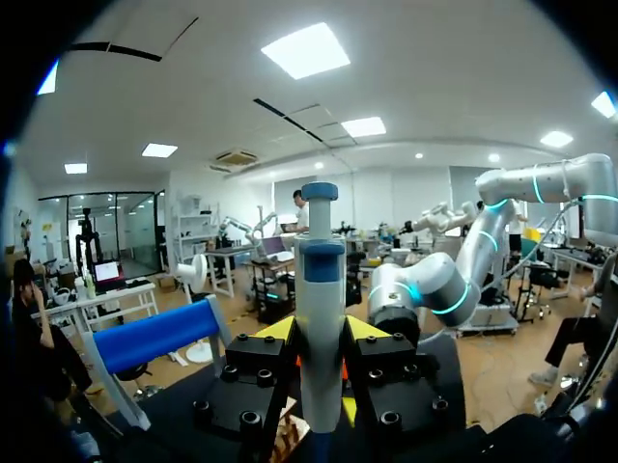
The distance between the camera and the point at <206, 194> comes out to 14.6 feet.
Measured from the camera, the pipette @ <320, 289> is 0.3 feet away.
The depth of the point at <332, 164> exceeds that of the point at <432, 367> by 14.0 feet.
Between the point at <245, 215> and the point at <302, 134>, the object deeper in the scene is the point at <245, 215>.
From where the picture was taken, the point at <154, 175> is about 11.9 feet away.
The Euclidean distance from the point at <325, 137> to the point at <432, 367> measures 11.8 feet.
